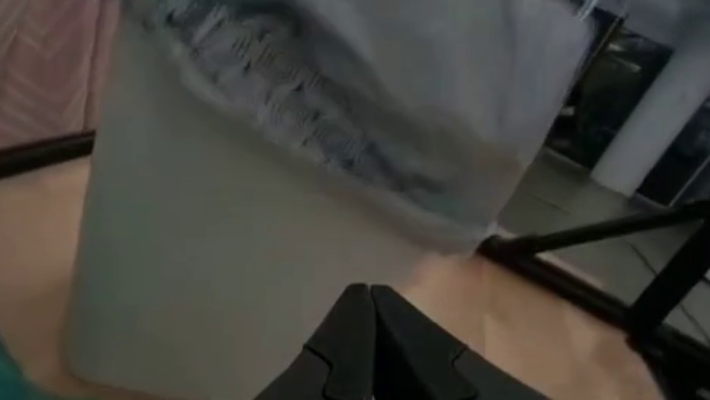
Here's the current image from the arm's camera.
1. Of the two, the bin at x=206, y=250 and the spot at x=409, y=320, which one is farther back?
the bin at x=206, y=250
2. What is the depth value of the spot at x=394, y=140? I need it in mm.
227 mm
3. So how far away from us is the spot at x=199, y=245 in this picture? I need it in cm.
24 cm
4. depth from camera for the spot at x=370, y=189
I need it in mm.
231 mm
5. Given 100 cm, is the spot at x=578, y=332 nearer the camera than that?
yes
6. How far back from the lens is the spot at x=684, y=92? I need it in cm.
494 cm
